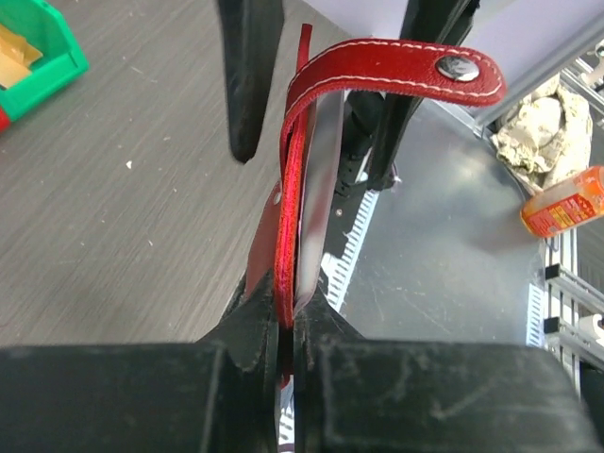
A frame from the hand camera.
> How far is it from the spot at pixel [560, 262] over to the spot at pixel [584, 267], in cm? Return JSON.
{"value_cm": 196.8}
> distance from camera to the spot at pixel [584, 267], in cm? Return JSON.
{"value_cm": 241.1}
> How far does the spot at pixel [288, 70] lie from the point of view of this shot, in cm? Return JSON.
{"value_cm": 69.6}
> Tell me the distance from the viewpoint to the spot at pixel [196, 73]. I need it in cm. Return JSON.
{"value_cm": 60.5}
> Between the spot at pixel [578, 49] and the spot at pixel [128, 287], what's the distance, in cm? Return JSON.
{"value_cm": 81.4}
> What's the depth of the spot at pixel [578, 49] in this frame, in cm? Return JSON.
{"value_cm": 71.4}
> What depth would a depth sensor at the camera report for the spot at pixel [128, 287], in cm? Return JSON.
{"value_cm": 44.3}
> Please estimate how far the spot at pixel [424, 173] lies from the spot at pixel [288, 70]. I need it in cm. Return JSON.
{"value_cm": 30.1}
